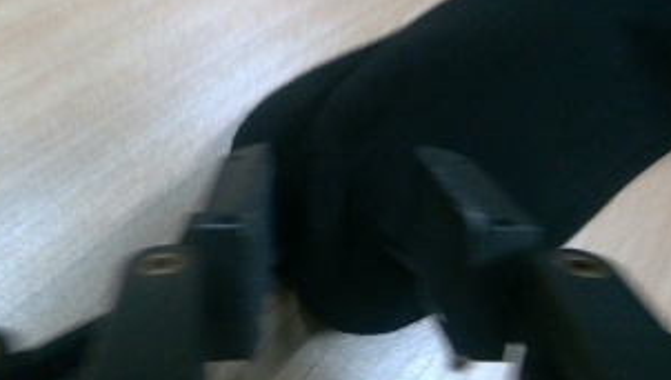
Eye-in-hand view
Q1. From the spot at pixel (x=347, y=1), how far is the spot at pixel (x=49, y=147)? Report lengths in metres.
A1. 0.102 m

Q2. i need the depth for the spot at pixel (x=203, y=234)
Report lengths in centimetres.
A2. 7.2 cm

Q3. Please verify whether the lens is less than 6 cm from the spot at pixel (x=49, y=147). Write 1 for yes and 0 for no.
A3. 0

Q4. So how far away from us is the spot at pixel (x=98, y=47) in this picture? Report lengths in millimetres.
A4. 126 mm

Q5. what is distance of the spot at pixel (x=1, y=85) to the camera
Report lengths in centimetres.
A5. 11.4 cm

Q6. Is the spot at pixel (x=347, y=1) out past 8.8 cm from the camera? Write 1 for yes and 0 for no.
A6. 1

